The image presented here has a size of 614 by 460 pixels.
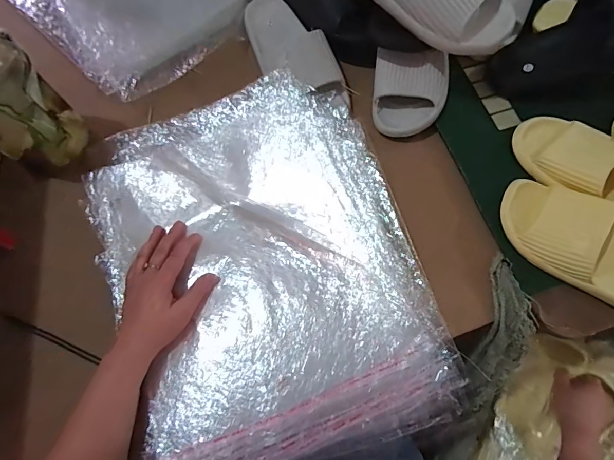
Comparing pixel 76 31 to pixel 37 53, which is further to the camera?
pixel 37 53

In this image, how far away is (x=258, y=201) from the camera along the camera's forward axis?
510mm

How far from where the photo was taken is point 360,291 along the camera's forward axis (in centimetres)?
45.6

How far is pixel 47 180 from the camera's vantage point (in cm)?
56.1

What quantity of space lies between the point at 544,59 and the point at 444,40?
0.594 ft

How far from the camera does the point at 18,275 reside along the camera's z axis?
0.526 metres

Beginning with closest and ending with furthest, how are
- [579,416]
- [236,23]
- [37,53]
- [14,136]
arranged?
[579,416] < [14,136] < [236,23] < [37,53]

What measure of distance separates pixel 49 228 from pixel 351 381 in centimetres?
44.7

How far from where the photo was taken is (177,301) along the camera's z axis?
18.00 inches

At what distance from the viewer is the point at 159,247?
49.1 centimetres

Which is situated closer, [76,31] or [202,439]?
[202,439]

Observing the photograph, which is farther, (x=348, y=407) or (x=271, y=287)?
(x=271, y=287)

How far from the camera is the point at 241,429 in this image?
16.15 inches

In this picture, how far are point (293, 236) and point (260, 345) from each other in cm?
14.1

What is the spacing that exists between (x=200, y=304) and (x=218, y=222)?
11.1cm

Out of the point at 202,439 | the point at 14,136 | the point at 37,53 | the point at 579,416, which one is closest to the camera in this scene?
the point at 202,439

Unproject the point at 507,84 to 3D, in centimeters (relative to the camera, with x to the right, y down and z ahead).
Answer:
(30.4, -21.7, 56.7)

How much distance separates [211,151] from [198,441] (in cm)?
35.9

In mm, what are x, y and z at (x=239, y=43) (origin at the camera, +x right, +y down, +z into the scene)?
(-103, -292, 632)

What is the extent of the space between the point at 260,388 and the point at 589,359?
1.707ft

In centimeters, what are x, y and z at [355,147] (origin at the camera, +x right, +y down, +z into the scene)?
(7.0, -11.3, 53.1)

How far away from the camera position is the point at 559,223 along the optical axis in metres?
0.444

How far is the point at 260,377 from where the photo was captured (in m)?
0.431
